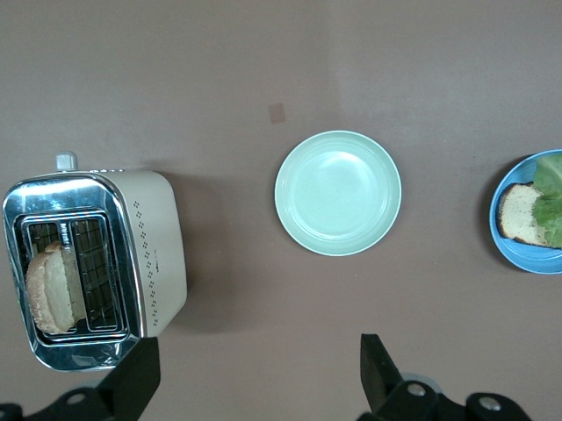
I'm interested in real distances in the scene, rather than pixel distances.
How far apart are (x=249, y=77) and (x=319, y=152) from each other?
0.162m

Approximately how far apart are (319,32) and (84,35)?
0.373 m

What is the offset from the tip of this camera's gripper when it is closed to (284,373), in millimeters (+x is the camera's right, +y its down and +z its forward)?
(12, 223, 443)

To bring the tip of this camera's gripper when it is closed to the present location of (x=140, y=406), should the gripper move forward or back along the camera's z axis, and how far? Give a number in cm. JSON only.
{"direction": "back", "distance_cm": 3.4}

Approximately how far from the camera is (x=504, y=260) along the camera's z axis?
1.853 feet

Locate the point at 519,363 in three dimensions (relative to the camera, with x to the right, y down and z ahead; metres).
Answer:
(0.411, 0.261, 0.588)

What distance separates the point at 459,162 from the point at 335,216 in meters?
0.217

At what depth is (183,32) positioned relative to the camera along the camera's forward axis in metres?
0.533

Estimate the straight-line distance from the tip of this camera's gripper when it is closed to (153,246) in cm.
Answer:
33.0

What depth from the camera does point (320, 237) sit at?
1.840ft

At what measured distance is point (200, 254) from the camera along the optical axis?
582mm

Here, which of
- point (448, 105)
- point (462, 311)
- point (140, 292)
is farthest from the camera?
point (462, 311)

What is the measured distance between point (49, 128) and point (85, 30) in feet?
0.556

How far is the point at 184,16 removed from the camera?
0.529 meters

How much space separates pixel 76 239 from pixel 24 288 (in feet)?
0.286

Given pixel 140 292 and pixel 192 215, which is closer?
pixel 140 292

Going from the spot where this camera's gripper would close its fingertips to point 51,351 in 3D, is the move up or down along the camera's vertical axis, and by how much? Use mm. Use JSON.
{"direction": "down", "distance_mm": 110}

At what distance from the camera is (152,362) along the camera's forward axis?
0.144 meters

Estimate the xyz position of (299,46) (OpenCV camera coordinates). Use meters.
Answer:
(0.025, -0.263, 0.529)

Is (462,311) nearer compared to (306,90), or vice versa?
(306,90)

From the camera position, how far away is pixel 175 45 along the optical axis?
53.6 centimetres

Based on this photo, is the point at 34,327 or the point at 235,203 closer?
the point at 34,327

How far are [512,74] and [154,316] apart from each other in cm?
63.6

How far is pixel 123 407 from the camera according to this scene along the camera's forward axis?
117 mm

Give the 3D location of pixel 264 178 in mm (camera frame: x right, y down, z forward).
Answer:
(-31, -59, 560)

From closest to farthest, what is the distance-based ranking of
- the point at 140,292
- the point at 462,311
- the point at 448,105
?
1. the point at 140,292
2. the point at 448,105
3. the point at 462,311

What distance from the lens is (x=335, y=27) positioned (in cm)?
52.4
